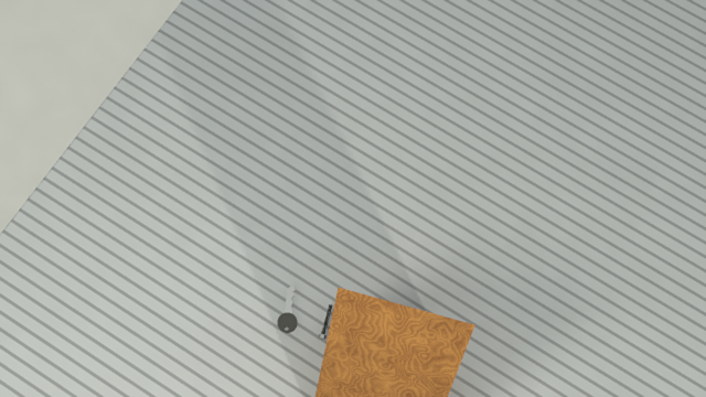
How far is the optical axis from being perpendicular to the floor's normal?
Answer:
Roughly 72°.
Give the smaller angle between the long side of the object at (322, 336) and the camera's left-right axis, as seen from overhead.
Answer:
Roughly 76°.
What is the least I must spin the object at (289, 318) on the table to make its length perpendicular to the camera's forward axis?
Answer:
Roughly 87°.
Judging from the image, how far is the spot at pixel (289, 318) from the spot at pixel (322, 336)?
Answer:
Roughly 37 mm.
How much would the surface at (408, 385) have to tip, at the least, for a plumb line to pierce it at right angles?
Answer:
Roughly 64°.
